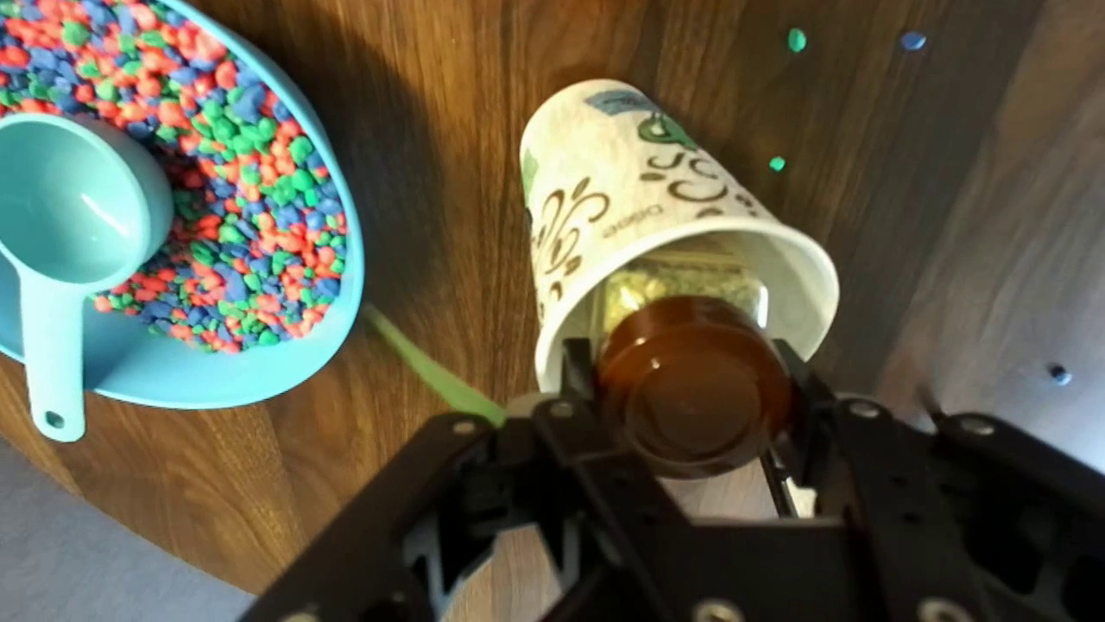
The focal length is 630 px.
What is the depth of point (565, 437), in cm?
11.4
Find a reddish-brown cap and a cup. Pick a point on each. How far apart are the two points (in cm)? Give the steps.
Reddish-brown cap: pixel (691, 390), depth ~ 13.7 cm
Cup: pixel (603, 164), depth ~ 18.3 cm
Difference in the image plane ~ 6.2 cm
Depth difference = 18.3 - 13.7 = 4.6 cm
Total distance = sqrt(difference in the image plane**2 + depth difference**2) = sqrt(6.2**2 + 4.6**2) = 7.7 cm
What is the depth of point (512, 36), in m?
0.24
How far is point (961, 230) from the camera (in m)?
0.29
